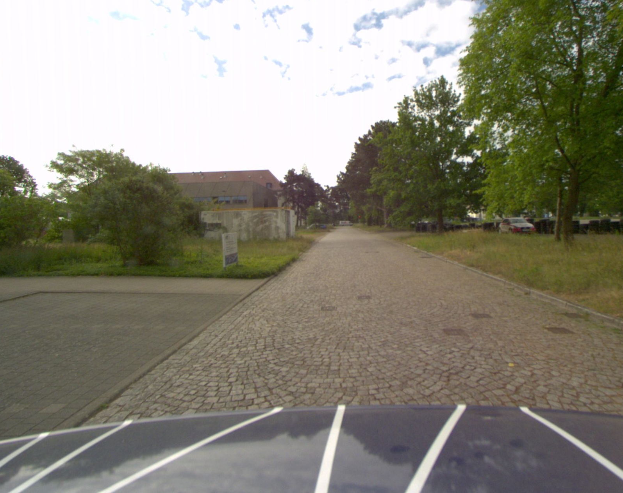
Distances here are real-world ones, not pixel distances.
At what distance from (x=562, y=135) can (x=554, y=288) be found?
18.9ft

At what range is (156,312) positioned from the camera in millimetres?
7280

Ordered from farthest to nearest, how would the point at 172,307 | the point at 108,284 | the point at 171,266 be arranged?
1. the point at 171,266
2. the point at 108,284
3. the point at 172,307

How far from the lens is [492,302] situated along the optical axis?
7156mm

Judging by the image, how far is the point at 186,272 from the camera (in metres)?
11.6

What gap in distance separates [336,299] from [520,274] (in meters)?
4.87

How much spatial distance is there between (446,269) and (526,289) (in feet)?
15.3

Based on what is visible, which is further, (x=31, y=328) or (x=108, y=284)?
(x=108, y=284)

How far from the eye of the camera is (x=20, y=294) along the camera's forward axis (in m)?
9.13

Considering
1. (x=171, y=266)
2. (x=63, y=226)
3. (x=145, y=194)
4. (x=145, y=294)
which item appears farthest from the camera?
(x=63, y=226)

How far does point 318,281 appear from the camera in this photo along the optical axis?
34.9 feet

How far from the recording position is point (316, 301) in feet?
25.8

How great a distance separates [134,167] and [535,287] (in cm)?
2550

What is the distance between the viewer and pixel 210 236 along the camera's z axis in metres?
25.8

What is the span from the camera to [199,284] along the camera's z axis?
10246 millimetres

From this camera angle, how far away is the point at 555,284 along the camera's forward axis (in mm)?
7279

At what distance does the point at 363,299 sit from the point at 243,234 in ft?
61.4

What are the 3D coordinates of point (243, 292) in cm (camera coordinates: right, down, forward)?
(-166, 112, 918)

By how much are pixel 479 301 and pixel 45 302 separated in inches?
366

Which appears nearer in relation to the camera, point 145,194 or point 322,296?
point 322,296

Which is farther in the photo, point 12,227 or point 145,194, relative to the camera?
point 12,227

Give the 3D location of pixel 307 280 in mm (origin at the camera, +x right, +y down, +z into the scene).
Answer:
(-69, 1003, 10910)

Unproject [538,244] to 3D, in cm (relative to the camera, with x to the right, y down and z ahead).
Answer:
(974, -6, 1439)
